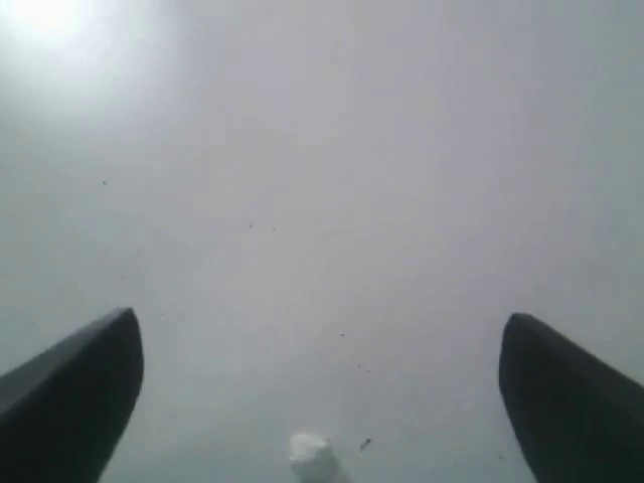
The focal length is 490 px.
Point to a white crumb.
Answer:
(312, 458)

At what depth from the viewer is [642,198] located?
279 mm

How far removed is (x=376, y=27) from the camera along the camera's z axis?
1.262 ft
